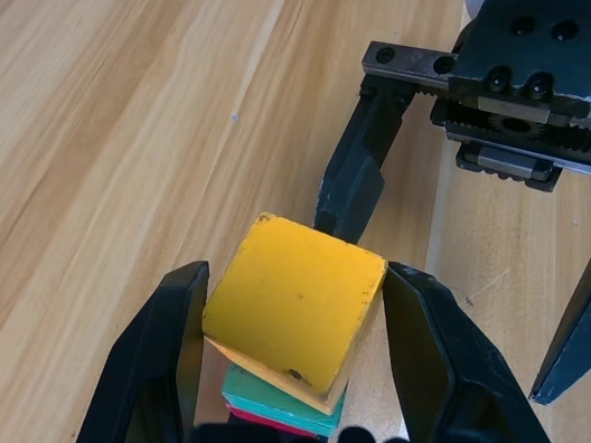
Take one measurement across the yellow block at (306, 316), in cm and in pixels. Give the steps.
Actual size ≈ 4.0 cm
Endpoints: (219, 281), (357, 336)
Size in pixels = √((357 − 219)² + (336 − 281)²) = 149 px
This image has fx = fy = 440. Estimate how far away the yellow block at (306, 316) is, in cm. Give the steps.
Depth = focal length × actual size ÷ size in pixels = 440 × 4.0 ÷ 149 = 11.8 cm
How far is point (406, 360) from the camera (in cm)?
10.5
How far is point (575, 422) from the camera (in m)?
0.214
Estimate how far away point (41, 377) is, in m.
0.244
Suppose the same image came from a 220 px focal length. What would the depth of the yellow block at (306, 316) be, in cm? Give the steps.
Depth = focal length × actual size ÷ size in pixels = 220 × 4.0 ÷ 149 = 5.9 cm
